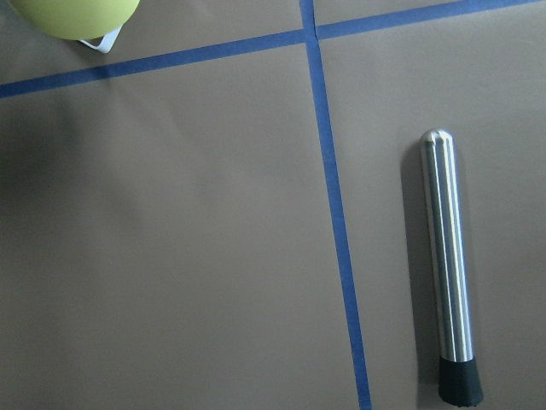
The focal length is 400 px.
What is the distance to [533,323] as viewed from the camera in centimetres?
31.6

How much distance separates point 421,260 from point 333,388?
0.128m

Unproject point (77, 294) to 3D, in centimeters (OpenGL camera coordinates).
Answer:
(-16.0, -7.1, -32.4)

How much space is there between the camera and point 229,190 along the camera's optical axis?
31.0 centimetres

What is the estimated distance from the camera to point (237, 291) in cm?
32.0

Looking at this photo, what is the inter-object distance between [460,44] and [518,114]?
0.224 feet

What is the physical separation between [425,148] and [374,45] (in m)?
0.084

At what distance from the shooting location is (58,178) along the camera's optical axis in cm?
31.2

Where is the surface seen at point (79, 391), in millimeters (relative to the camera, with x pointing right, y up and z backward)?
(-164, -156, -334)

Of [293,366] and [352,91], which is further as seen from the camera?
[293,366]

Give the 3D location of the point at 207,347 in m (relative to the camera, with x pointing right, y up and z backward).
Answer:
(-0.054, -0.115, -0.326)

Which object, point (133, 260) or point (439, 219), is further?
point (133, 260)

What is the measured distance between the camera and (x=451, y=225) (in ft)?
0.951

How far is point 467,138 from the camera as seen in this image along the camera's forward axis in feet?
0.982

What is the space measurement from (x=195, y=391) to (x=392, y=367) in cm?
16.4

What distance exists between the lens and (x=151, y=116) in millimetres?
304

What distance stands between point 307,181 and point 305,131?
3.8cm

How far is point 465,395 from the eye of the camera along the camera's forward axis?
30.1 cm

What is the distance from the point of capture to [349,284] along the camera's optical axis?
316 millimetres

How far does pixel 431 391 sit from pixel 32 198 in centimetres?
35.8
